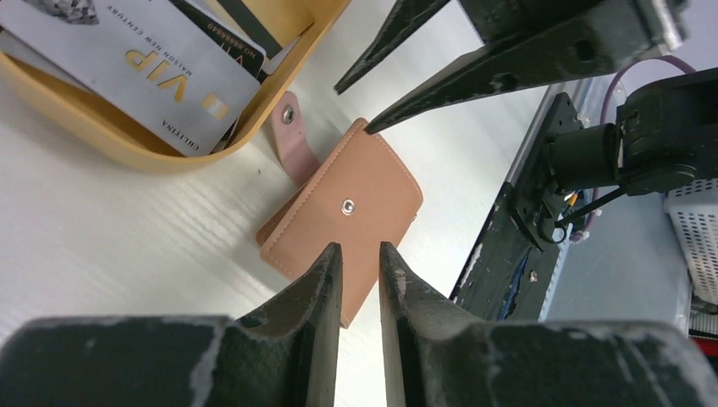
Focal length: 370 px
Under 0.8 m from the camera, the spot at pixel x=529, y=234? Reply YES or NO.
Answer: YES
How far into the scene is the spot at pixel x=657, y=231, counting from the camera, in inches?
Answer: 24.7 in
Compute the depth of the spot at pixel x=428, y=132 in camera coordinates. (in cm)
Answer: 29.3 cm
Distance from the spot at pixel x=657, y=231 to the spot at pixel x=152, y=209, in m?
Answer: 0.760 m
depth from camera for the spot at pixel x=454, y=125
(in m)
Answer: 0.315 m
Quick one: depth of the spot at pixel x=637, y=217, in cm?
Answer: 57.5 cm
